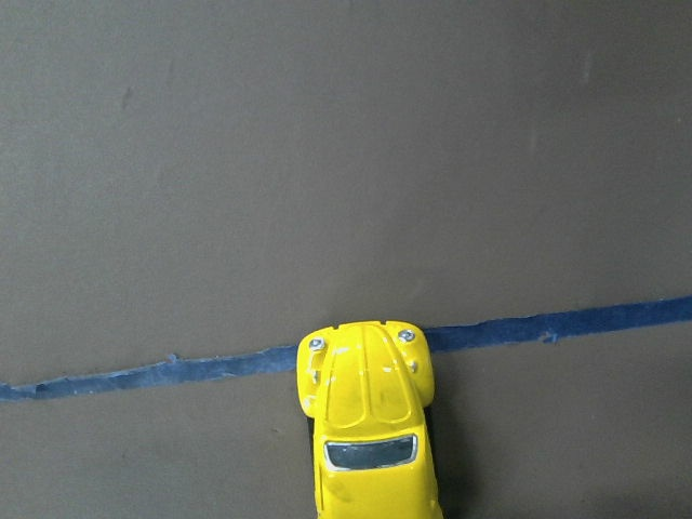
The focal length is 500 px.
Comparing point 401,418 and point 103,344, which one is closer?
point 401,418

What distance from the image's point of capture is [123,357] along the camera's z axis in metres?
0.20

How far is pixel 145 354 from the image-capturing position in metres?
0.20

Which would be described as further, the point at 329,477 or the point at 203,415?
the point at 203,415

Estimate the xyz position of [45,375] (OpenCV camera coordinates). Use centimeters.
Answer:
(-11.9, 4.5, 19.8)

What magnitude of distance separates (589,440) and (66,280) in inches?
8.34

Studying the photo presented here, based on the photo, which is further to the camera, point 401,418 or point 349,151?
point 349,151

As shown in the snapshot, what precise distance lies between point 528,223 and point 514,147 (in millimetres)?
29

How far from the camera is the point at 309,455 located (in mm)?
196

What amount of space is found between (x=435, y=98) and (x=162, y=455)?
0.17 m

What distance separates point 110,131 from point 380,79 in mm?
106

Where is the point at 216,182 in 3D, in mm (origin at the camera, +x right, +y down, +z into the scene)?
(-50, -31, 194)

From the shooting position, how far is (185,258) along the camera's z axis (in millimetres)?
195

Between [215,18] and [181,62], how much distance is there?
0.02 metres

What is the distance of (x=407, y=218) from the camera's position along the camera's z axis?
0.19 metres

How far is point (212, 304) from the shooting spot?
19.5 centimetres

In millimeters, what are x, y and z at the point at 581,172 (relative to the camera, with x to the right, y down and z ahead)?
(88, -34, 189)

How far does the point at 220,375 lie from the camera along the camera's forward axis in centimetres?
19.6

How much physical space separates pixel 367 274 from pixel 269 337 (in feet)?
0.15

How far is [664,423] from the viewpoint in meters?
0.19

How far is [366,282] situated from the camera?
19.3 cm
